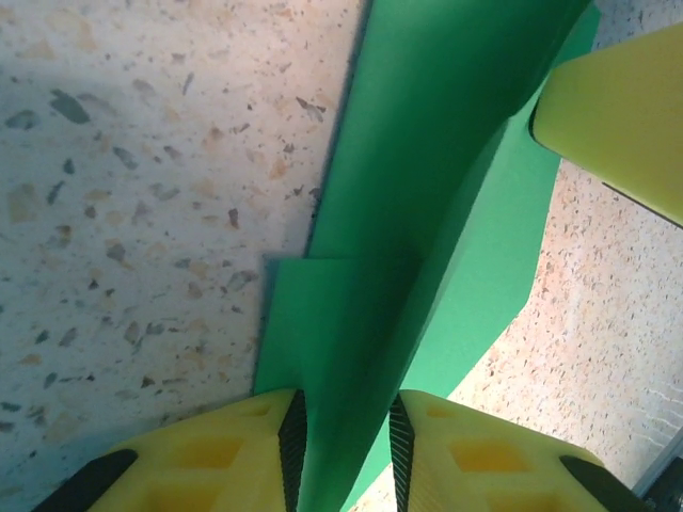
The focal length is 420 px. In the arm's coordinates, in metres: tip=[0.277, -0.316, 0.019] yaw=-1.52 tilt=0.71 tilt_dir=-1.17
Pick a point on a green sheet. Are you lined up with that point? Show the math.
Green sheet: pixel (428, 234)
Going straight down, the gripper lands at: (331, 396)
Offset right in the image ≈ 0.027 m
Offset up in the image ≈ 0.037 m
Image right, in the arm's axes = (cos(yaw), sin(yaw)) = (cos(-1.52), sin(-1.52)) = (0.051, -0.999)
Image up, in the arm's axes = (-sin(yaw), cos(yaw)) = (0.999, 0.051)
Move = offset right * image right + offset up * image up = 0.027 * (0.051, -0.999) + 0.037 * (0.999, 0.051) = (0.038, -0.025) m
Target = tip + move = (0.277, -0.316) + (0.038, -0.025) = (0.315, -0.341) m
Length of the move = sqrt(0.038^2 + (-0.025)^2) = 0.045 m
Lined up (within 0.02 m)? 0.045 >= 0.02, so no
